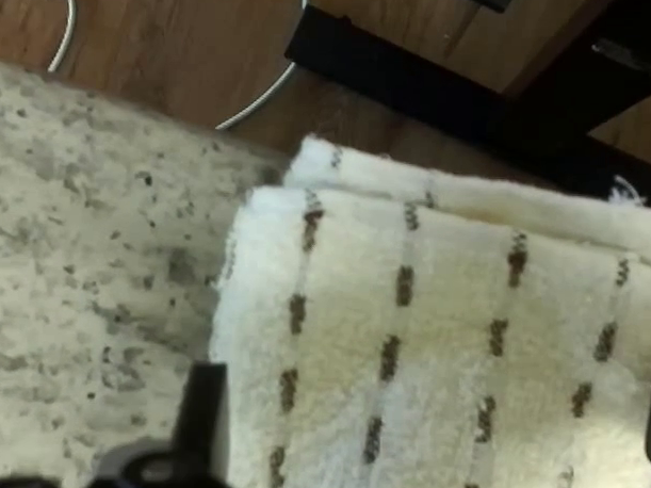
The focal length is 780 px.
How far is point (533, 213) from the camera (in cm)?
15.0
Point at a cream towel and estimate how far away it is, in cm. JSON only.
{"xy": [456, 313], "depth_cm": 15.5}
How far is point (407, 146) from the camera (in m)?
1.032
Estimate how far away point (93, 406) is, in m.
0.204
